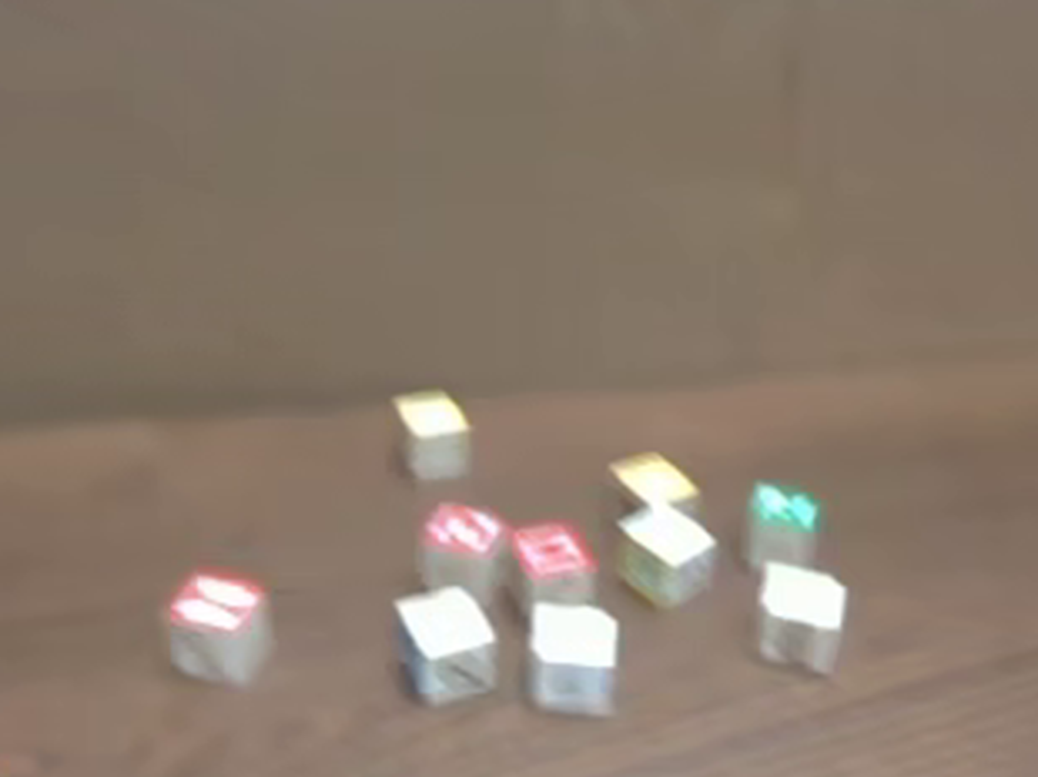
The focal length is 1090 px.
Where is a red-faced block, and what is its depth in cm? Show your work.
Position in the image: (460, 537)
Opposite edges: (420, 542), (501, 561)
Apparent span = √((501 − 420)² + (561 − 542)²) = 83 px
Actual span ≈ 3.8 cm
Distance from the camera = focal length × actual span / apparent span = 1090 × 3.8 / 83 = 49.9 cm
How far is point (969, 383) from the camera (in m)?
0.710
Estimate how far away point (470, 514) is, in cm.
51.2
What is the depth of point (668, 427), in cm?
64.6
